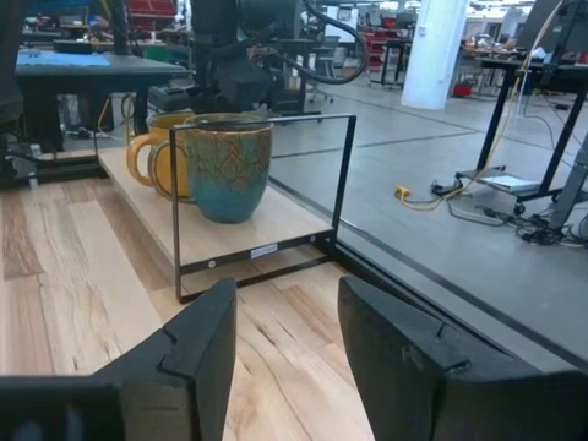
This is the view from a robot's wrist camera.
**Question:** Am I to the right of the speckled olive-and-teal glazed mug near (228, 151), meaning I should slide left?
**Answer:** Yep

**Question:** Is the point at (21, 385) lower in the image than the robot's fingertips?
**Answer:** Yep

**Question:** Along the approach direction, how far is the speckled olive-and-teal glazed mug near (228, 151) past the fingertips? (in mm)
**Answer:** 323 mm

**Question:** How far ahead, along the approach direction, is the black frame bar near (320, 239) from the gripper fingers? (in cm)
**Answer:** 34.9 cm

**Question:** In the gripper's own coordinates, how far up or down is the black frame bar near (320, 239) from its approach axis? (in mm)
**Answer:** 133 mm down

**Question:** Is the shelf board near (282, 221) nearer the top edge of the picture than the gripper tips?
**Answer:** Yep

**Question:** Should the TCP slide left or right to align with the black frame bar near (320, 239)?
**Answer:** Right

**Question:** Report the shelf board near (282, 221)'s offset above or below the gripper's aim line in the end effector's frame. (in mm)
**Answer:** 118 mm down

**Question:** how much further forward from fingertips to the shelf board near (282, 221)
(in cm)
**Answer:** 37.2 cm

